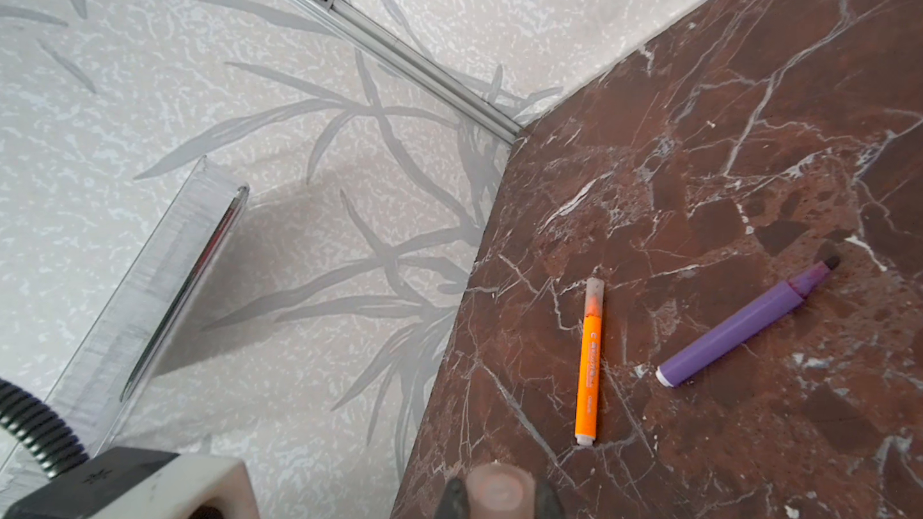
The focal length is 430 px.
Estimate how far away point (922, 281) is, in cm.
20.5
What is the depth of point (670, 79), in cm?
44.0
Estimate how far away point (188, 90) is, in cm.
58.1
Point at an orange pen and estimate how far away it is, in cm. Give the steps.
Location: (592, 329)
Endpoints: (584, 445), (593, 278)
Span in pixels = sqrt((593 - 584)^2 + (445 - 278)^2) = 167 px
Real span ≈ 13.4 cm
Distance from the camera = focal length * real span / span in pixels = 430 * 13.4 / 167 = 34.5 cm
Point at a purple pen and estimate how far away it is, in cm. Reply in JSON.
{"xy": [784, 297], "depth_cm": 24.5}
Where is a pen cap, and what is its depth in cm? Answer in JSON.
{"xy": [592, 284], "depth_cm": 39.6}
